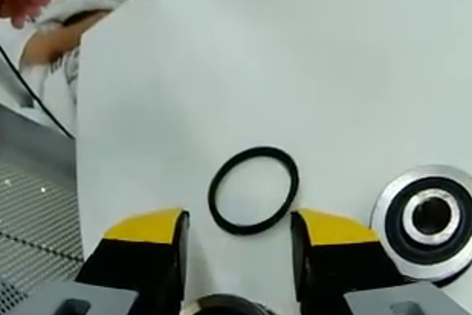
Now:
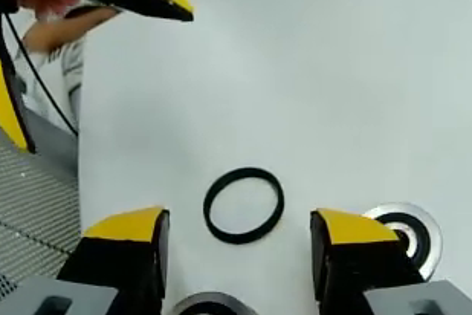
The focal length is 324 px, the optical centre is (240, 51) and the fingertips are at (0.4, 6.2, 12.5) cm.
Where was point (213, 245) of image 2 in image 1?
[220, 238]
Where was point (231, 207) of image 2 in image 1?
[239, 193]
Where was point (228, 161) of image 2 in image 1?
[232, 144]
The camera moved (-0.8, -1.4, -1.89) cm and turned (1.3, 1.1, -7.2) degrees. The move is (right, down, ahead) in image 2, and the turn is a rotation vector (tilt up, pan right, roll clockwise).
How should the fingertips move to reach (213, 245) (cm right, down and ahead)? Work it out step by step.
In image 1: (220, 238)
Lens distortion: significant, but it mostly cancels in the depth
With the camera's turn undone = (220, 238) rotated by (-1.3, -1.1, 7.2) degrees = (189, 244)
Disparity in x = 189 - 213 = -24 px
Pixels from centre = 189 - 240 = -51 px
Depth = (focal length · move right - pixels from centre · move ahead) / disparity = (324 · (-0.8) - (-51) · (-1.89)) / (-24) = (-259.2 - 96.39) / (-24) = -355.59 / (-24) = 14.8 cm
Right of the camera ≈ -1.4 cm
Down from the camera ≈ 10.2 cm
Offset = (right, down, depth) - fingertips = (-1.4, 10.2, 14.8) - (0.4, 6.2, 12.5) = (-1.8, 4.0, 2.3) cm
Would closing now pinch that exact spot? no
